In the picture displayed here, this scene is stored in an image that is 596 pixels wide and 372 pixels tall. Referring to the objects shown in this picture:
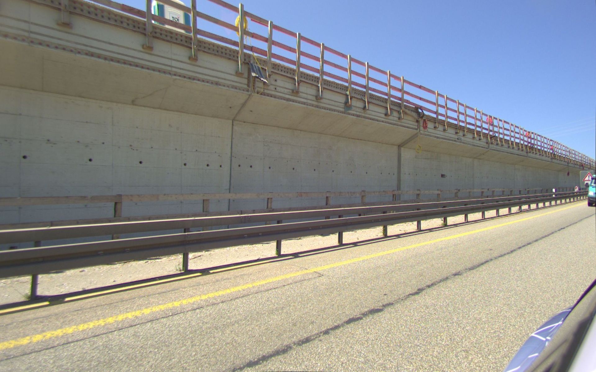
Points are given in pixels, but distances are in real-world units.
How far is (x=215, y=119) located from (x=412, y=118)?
10008 mm

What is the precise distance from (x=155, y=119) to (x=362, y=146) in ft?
30.2

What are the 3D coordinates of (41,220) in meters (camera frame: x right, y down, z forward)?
(-5.69, 0.83, 6.94)

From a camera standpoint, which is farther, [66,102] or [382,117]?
[382,117]

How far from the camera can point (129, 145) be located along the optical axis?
814 centimetres

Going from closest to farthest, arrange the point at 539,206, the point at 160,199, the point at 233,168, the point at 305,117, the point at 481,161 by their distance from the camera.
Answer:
the point at 160,199 < the point at 233,168 < the point at 305,117 < the point at 539,206 < the point at 481,161

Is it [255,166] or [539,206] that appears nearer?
[255,166]

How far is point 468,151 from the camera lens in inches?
827

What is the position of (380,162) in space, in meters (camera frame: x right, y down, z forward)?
(4.29, -0.97, 15.32)

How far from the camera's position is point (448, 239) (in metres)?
8.41

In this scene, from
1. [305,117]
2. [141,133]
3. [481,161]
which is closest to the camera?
[141,133]

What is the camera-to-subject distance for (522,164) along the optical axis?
30.2 metres

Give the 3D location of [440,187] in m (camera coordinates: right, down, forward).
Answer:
(9.05, 0.29, 19.03)

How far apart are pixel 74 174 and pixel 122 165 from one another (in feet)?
3.42

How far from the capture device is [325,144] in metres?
12.9

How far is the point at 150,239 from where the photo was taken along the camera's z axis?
8.42 m

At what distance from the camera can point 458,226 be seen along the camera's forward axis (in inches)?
446

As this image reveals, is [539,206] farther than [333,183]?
Yes

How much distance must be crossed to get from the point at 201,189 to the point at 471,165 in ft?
66.6

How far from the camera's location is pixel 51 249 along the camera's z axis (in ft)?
23.2

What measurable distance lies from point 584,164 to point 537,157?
89.8ft

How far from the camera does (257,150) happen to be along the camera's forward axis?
1068cm

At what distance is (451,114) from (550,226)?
8.56m
